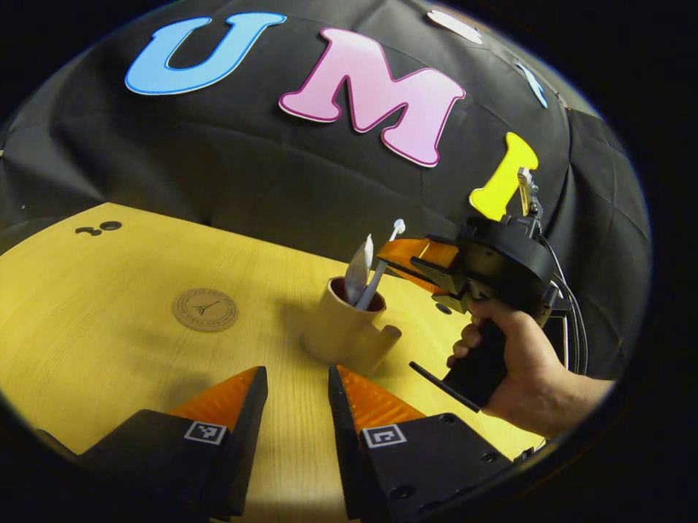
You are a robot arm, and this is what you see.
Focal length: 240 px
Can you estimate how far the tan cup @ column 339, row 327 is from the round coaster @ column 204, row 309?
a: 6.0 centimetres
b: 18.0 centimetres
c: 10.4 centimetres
b
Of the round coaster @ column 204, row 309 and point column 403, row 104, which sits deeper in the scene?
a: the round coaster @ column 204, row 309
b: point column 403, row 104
b
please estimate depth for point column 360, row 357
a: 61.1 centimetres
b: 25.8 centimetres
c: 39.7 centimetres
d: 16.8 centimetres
b
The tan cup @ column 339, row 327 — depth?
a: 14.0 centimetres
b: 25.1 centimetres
b
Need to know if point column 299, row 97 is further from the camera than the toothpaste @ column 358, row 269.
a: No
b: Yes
b
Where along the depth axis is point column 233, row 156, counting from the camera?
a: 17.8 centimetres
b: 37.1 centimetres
b
